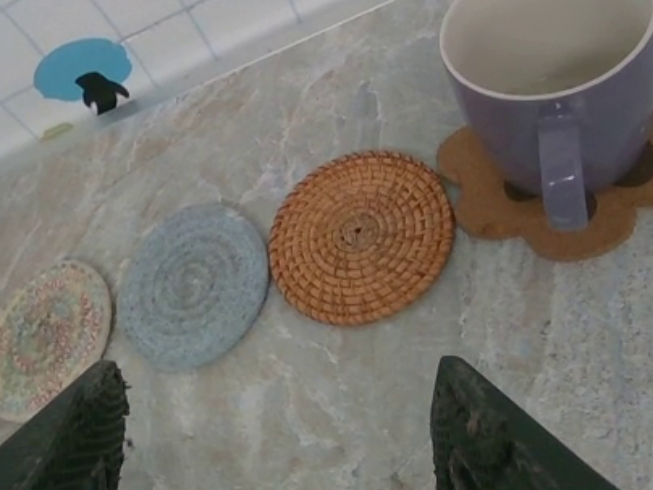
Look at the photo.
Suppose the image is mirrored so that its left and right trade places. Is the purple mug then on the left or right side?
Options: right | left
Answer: left
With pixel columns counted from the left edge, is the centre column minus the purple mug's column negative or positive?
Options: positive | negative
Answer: negative
